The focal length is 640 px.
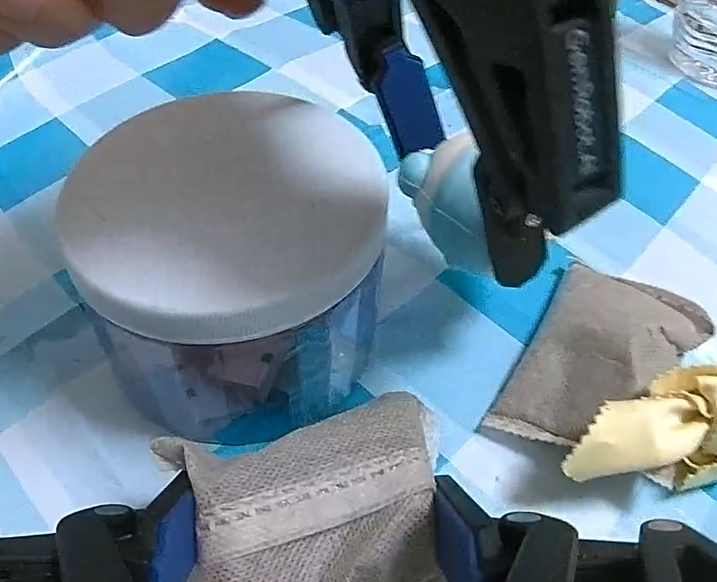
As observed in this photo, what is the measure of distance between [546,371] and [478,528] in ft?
0.406

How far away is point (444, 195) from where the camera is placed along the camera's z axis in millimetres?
193

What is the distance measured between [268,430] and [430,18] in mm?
139

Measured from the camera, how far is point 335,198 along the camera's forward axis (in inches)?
7.11

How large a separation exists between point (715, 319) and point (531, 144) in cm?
18.8

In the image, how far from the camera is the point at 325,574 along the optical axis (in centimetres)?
11.9

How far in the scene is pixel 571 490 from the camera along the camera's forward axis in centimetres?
20.0

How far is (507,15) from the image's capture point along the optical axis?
9.8cm

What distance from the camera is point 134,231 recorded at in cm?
16.9

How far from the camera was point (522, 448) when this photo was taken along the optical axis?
8.29 inches

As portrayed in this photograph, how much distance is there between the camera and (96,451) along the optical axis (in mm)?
199

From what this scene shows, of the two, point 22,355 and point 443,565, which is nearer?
point 443,565

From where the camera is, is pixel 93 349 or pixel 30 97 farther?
pixel 30 97

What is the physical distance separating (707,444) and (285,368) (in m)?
0.140

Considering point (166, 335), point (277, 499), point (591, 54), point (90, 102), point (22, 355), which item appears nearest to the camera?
point (591, 54)

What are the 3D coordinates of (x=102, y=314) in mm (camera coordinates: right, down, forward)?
(-69, 6, 163)

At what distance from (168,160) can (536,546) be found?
154 millimetres

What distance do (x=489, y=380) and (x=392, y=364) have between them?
0.118ft

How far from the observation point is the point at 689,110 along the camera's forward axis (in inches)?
14.53

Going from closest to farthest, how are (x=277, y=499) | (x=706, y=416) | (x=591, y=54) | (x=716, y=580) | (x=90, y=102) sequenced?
(x=716, y=580)
(x=591, y=54)
(x=277, y=499)
(x=706, y=416)
(x=90, y=102)

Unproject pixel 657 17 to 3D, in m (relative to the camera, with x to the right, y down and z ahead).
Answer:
(0.254, -0.234, 0.466)

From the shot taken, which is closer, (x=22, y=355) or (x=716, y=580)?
(x=716, y=580)

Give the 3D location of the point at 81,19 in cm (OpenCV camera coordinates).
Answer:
(-5.4, -5.5, 11.1)
